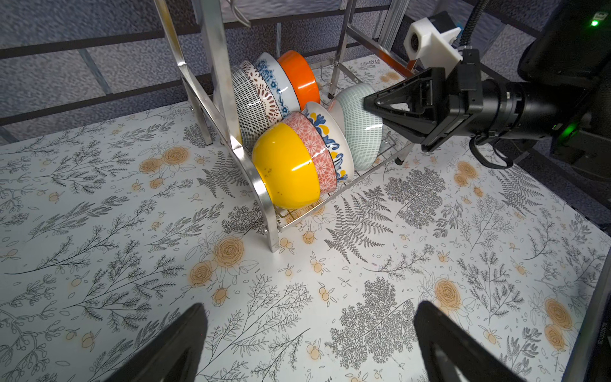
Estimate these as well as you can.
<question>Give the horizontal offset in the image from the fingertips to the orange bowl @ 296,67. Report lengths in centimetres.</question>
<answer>Left by 1.9 cm.</answer>
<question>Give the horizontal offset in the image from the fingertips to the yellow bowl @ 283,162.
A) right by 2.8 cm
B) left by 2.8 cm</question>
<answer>B) left by 2.8 cm</answer>
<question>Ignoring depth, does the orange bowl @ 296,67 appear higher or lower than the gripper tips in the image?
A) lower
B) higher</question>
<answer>B) higher</answer>
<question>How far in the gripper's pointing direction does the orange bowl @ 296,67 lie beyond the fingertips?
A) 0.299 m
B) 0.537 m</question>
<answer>A) 0.299 m</answer>
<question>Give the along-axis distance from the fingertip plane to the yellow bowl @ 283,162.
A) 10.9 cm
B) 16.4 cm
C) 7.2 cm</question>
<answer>B) 16.4 cm</answer>
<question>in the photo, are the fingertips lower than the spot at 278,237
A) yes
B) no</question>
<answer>A) yes</answer>
